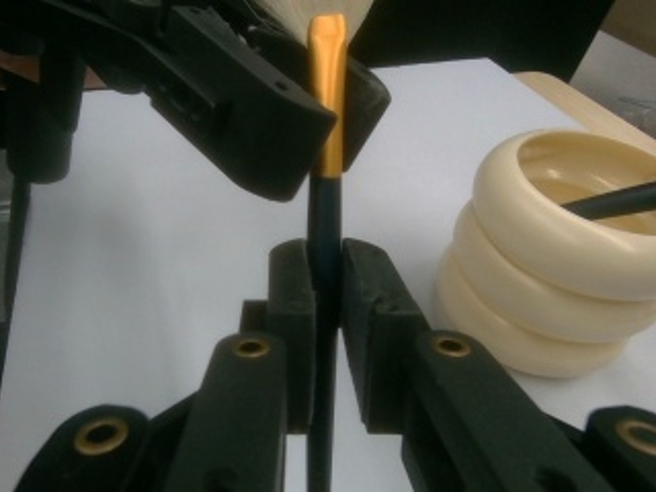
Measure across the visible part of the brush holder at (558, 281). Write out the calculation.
True size ~ 12.5 cm
Opposite edges: (537, 373), (623, 144)
Size in pixels = sqrt((623 - 537)**2 + (373 - 144)**2) = 245 px
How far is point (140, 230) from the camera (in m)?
0.30
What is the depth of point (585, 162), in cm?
23.7
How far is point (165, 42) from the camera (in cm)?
8.9
